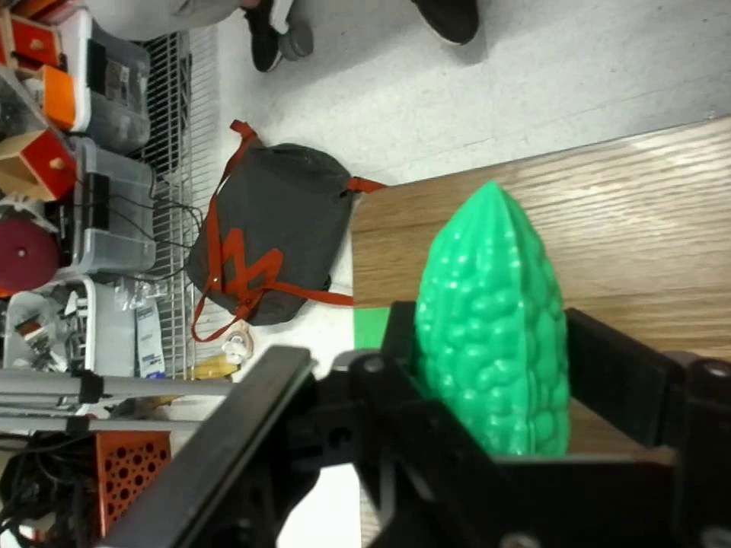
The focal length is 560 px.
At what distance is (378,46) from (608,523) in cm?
120.3

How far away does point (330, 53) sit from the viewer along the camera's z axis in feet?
4.08

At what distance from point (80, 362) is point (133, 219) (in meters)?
0.34

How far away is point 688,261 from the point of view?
19.9cm

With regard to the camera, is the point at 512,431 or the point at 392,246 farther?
the point at 392,246

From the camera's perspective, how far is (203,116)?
4.852 ft

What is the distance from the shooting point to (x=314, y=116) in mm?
1255

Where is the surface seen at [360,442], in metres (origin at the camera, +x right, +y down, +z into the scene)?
(-0.001, 0.028, 0.092)

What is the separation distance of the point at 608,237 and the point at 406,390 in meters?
0.14

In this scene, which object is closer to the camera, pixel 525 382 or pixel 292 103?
pixel 525 382

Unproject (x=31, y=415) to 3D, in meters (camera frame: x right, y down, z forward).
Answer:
(-0.520, 0.221, 0.897)

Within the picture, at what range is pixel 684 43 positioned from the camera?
0.82 m

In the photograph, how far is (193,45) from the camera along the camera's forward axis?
1.54m

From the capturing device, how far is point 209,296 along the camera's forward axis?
48.14 inches

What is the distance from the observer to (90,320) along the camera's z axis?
1237 mm

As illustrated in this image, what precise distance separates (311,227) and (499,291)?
1015 millimetres

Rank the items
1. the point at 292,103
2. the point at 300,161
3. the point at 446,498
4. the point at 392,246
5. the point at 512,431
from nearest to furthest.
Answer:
the point at 446,498
the point at 512,431
the point at 392,246
the point at 300,161
the point at 292,103

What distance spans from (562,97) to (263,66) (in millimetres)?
741

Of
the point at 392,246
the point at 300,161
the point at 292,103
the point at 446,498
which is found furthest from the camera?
the point at 292,103

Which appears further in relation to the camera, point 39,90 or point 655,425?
point 39,90

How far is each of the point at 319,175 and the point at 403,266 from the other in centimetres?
90.7

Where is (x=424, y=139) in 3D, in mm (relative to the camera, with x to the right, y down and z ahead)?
(115, -261, 1079)

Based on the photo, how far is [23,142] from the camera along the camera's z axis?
1.17 meters
